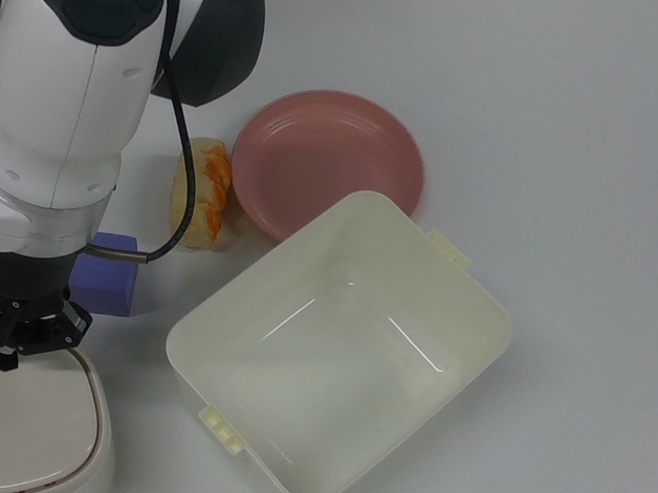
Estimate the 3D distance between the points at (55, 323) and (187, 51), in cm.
21.9
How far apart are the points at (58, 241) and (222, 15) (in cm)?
16.6
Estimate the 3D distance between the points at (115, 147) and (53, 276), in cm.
12.6
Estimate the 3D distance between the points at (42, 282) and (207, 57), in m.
0.177
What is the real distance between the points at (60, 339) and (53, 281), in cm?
6.9
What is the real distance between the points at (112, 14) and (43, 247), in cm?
16.1
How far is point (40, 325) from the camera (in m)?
0.692
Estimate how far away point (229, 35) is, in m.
0.560
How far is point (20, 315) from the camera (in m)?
0.645
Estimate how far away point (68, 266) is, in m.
0.607
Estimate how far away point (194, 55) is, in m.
0.562
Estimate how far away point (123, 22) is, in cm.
45.6
